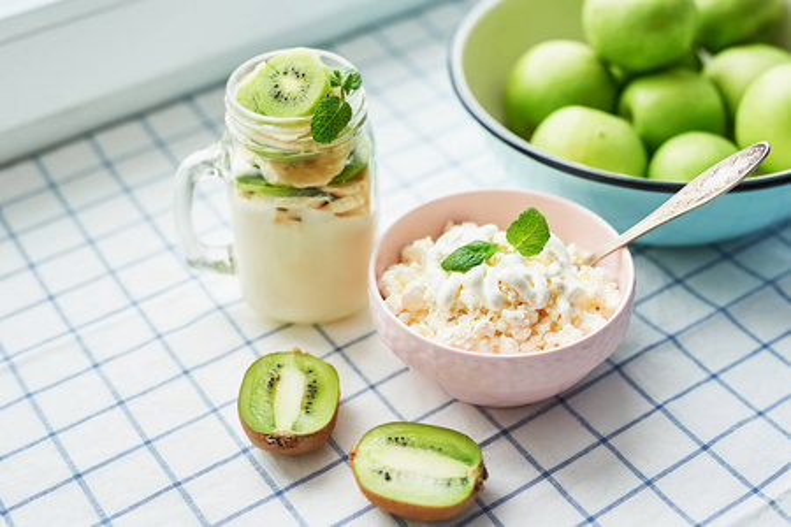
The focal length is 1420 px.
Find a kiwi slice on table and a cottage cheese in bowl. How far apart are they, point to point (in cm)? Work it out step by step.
Kiwi slice on table: pixel (419, 469), depth: about 61.9 cm
Cottage cheese in bowl: pixel (500, 294), depth: about 62.8 cm
Gap in the image plane: about 8.4 cm
Depth gap = 62.8 - 61.9 = 0.9 cm
Straight-line distance = sqrt(gap in the image plane^2 + depth gap^2) = sqrt(8.4^2 + 0.9^2) = 8.4 cm
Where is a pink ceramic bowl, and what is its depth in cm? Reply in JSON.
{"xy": [484, 366], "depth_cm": 62.3}
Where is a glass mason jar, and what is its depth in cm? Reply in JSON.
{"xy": [289, 208], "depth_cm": 66.5}
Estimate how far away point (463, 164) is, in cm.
82.3
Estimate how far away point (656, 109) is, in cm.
74.5
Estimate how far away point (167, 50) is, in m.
0.850
